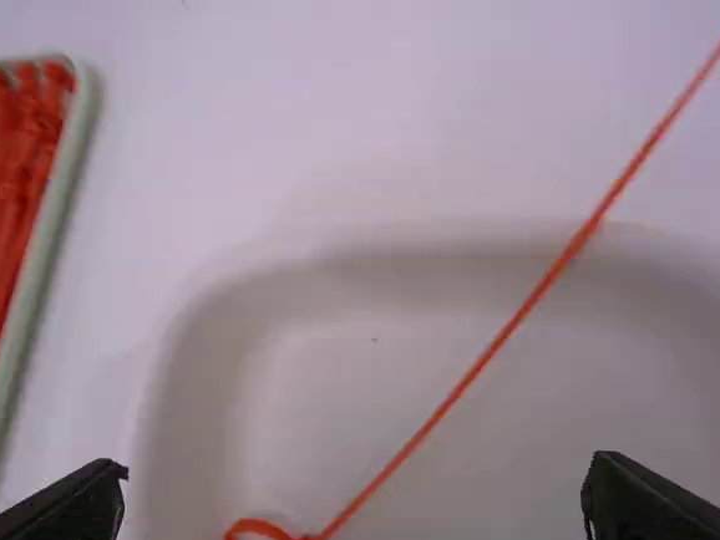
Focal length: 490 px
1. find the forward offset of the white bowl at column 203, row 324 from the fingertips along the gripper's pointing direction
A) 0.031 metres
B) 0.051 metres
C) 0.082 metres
C
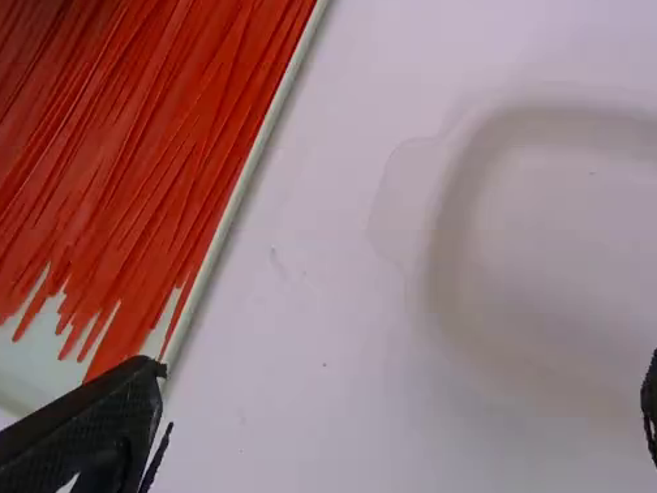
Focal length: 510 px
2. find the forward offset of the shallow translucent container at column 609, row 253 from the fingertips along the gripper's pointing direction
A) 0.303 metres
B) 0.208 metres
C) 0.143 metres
C
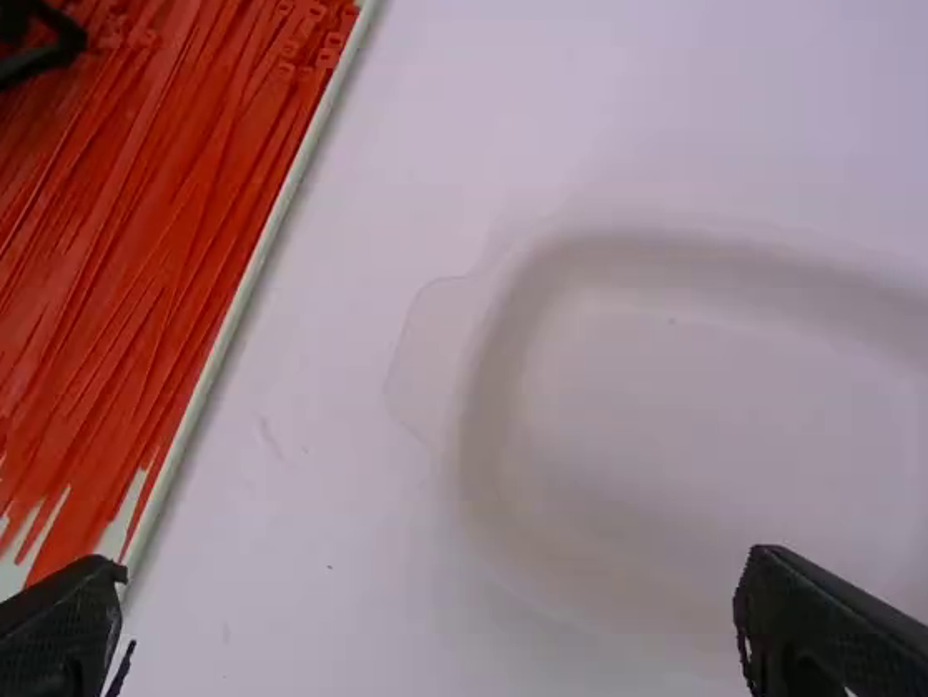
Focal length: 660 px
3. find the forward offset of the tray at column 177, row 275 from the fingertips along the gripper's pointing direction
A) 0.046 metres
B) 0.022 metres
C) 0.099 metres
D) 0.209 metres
D
